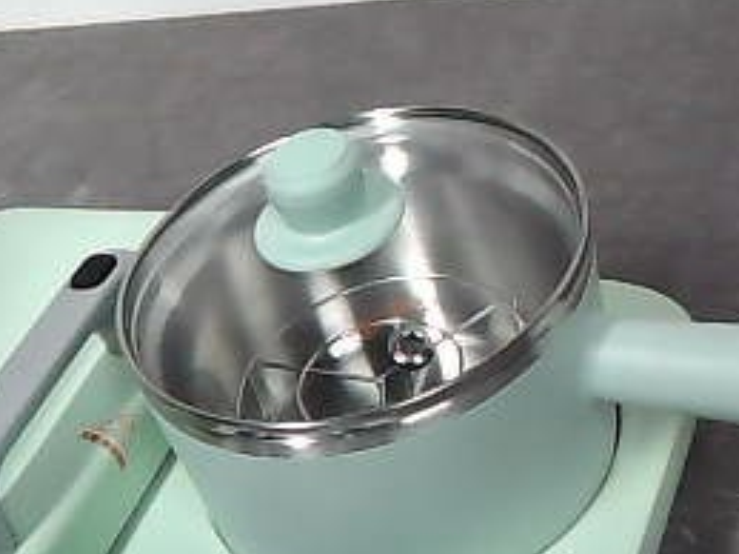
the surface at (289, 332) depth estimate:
43.9 cm
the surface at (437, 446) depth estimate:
37.9 cm
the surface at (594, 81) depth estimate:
72.1 cm
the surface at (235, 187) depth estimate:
46.4 cm
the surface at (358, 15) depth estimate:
84.7 cm
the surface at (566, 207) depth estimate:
42.0 cm
